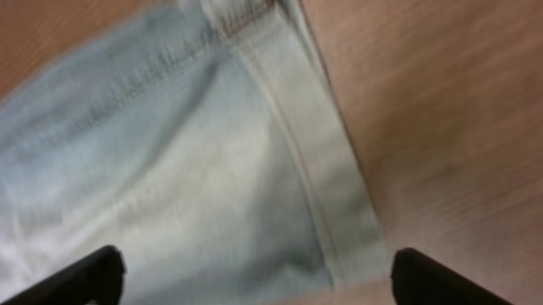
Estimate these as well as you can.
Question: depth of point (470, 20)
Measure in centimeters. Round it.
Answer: 17

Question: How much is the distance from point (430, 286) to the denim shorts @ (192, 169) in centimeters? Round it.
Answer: 18

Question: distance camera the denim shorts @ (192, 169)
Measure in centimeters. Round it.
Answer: 22

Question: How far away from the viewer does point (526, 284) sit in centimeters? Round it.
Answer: 19

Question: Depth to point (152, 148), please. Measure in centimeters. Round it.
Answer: 23

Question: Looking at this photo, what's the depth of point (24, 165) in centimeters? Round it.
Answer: 26

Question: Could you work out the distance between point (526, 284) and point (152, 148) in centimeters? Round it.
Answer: 25

